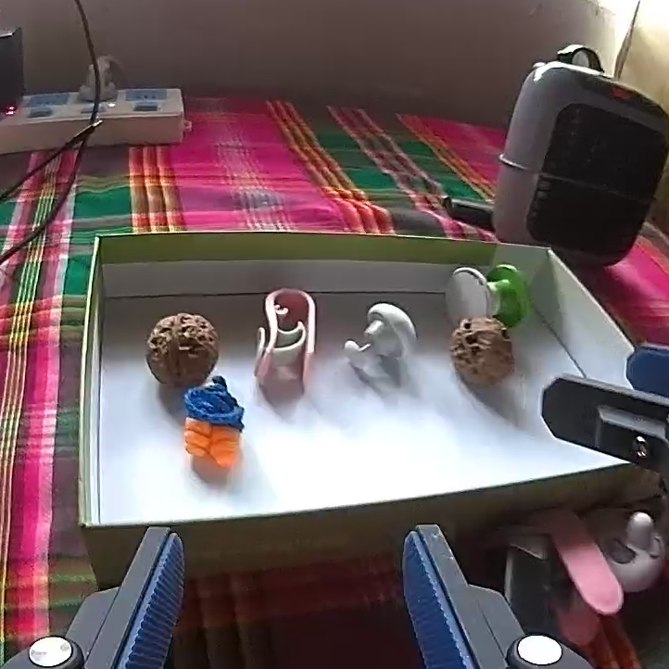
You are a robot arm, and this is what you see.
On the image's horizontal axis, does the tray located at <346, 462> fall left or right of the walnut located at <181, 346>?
right
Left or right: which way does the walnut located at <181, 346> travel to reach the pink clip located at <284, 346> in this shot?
right
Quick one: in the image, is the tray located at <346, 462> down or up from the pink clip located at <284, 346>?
down
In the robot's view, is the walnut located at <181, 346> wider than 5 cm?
no
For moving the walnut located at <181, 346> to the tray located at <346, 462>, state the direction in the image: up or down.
down
